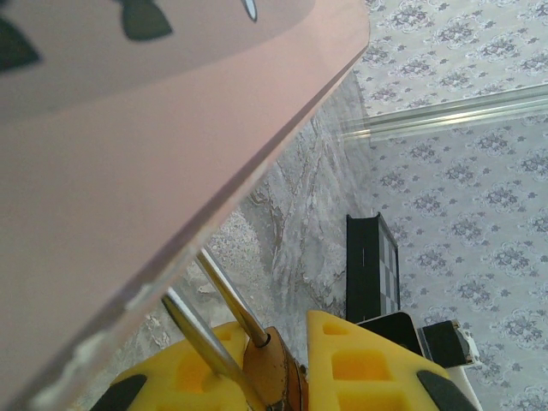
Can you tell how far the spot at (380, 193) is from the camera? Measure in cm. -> Approx. 72 cm
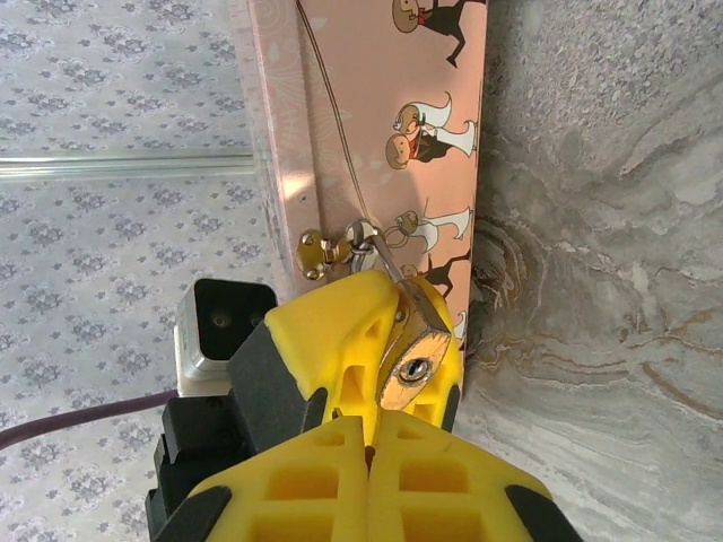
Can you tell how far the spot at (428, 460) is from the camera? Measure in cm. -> Approx. 7 cm
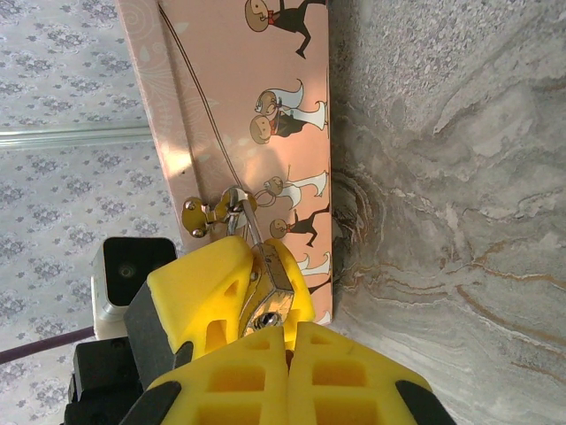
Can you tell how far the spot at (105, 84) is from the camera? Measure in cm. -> Approx. 67 cm
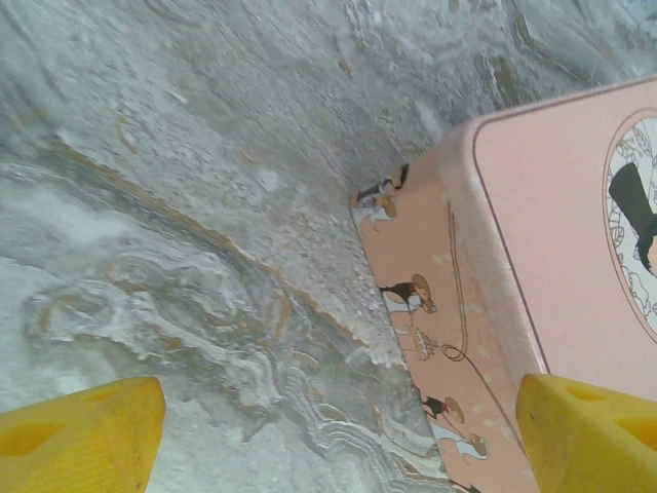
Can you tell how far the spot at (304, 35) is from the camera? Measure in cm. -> Approx. 21 cm
